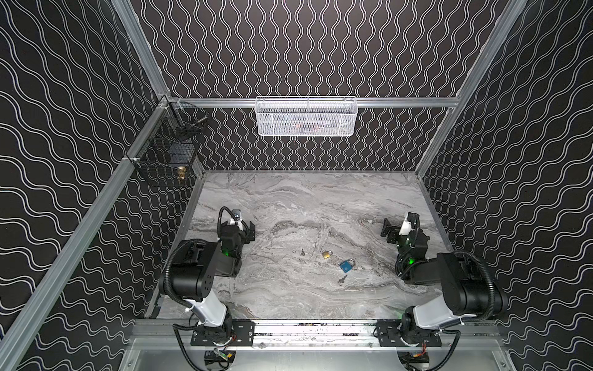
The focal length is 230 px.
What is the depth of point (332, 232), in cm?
99.8
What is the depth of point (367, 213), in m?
1.06
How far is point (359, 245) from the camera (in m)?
0.96
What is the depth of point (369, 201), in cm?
110.7
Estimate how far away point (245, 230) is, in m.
0.83
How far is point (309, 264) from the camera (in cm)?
91.1
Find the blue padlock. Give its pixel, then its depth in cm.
(347, 266), 89.9 cm
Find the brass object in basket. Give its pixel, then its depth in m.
(181, 169), 0.822 m
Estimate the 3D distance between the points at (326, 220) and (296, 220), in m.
0.14
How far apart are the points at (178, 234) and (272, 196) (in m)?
0.46
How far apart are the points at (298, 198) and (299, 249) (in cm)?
26.6
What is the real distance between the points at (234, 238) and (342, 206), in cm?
54.3
